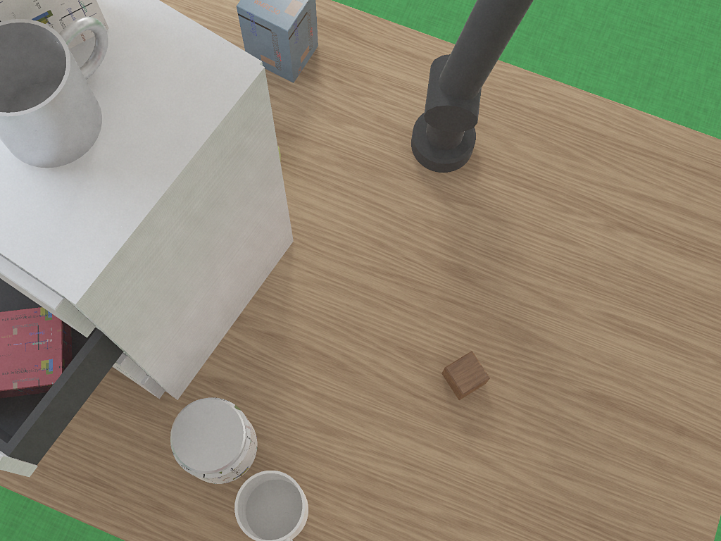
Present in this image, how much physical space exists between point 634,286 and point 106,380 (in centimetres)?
66.9

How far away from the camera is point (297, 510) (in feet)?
3.282

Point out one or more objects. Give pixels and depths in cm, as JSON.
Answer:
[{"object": "jar", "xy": [213, 440], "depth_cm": 92.6}, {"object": "cube", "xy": [465, 375], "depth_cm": 101.8}]

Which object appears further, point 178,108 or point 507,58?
point 507,58

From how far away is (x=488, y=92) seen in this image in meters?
1.182

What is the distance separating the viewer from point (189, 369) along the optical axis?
39.99 inches

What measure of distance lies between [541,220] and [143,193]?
603 millimetres

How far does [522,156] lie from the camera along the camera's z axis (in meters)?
1.153

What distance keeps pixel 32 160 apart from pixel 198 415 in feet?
1.202

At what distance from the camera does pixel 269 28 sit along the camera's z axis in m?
1.083

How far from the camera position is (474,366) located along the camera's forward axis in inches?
40.23

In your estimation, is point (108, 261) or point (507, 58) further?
point (507, 58)

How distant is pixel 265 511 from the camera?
0.999 meters

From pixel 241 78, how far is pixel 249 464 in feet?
1.575

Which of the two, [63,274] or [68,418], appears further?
[68,418]

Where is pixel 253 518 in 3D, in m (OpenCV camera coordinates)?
(-0.124, 0.287, 0.997)

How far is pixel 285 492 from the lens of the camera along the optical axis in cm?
100.6

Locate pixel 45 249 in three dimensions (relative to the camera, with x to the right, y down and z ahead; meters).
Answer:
(-0.242, -0.017, 0.663)
